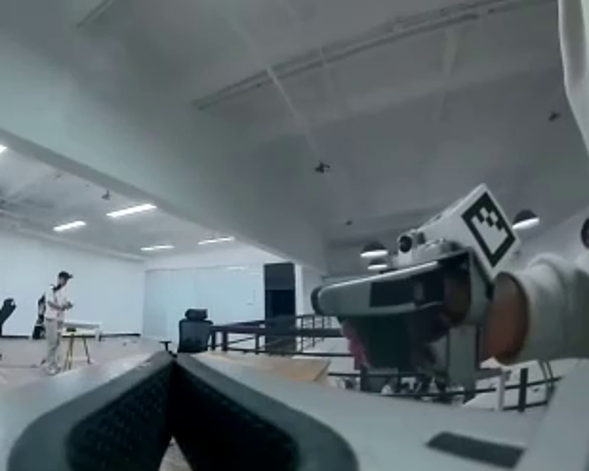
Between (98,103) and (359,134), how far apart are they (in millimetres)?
3555

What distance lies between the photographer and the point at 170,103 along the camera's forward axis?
99.91 inches

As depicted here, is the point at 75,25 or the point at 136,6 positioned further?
the point at 136,6

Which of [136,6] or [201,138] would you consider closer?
[136,6]

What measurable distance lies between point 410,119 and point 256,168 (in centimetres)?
234.6

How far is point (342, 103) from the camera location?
11.686 feet

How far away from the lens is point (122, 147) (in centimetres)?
191.1

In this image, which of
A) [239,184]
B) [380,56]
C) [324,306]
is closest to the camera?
[324,306]

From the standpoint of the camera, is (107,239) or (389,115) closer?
(389,115)

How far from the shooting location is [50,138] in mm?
1278

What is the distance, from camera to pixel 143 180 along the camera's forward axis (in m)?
2.136

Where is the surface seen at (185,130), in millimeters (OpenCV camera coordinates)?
(-1074, -1114, 2752)

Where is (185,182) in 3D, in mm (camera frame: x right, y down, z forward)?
(-1048, -535, 2695)

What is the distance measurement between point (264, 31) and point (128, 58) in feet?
4.123

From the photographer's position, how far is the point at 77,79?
1462mm

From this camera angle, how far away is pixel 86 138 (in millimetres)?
1568

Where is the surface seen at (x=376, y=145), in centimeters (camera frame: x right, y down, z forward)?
(132.3, -135.0, 465.5)

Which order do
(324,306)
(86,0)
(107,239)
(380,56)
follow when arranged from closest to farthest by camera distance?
(324,306)
(86,0)
(380,56)
(107,239)

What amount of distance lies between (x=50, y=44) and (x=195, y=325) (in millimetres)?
3626

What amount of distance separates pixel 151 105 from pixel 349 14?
6.552ft

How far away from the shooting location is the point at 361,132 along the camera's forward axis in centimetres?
423.4

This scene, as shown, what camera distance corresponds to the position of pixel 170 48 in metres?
2.163

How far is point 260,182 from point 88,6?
346.3 centimetres
